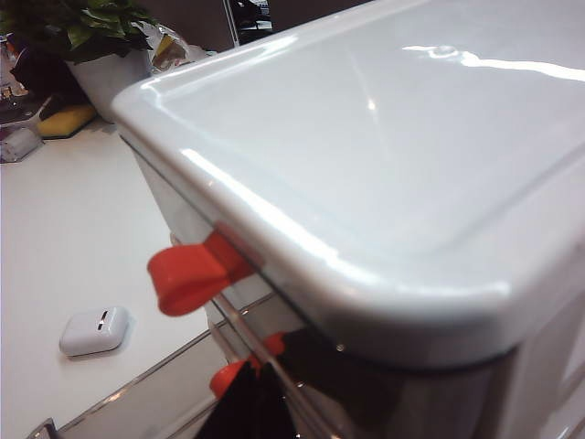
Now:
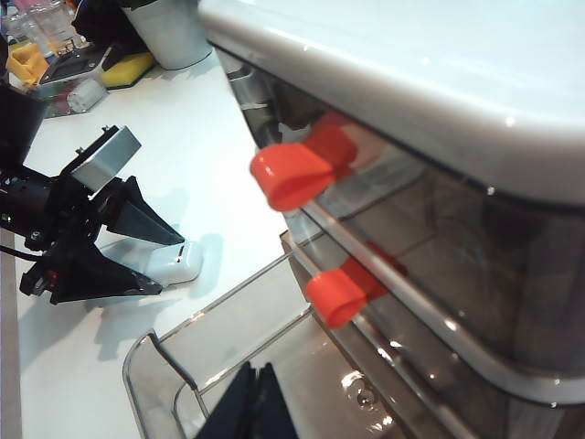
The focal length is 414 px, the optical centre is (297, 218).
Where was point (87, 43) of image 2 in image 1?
[25, 91]
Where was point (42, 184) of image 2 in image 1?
out of view
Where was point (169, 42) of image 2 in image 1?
[112, 97]
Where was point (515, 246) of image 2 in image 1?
moved
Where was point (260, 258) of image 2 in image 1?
[190, 324]
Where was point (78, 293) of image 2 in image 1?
out of view
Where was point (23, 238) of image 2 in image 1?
out of view
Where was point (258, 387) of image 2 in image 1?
on the gripper
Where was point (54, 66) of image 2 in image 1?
out of view
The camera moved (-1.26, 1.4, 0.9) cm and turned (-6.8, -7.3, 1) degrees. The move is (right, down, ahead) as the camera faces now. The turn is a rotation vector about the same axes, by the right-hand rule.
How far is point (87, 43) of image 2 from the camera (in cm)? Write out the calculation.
Match in image 1: (25, 91)
Lens distortion: small
Without the rotation = (25, 91) rotated by (6.8, 7.3, -1) degrees = (83, 51)
Shift in y = 51 - 43 = 8 px, too small to triangulate
Depth by eye ≈ 104.5 cm
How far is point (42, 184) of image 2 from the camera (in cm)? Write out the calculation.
Match in image 1: out of view, so can't triangulate
Depth by eye ≈ 35.8 cm
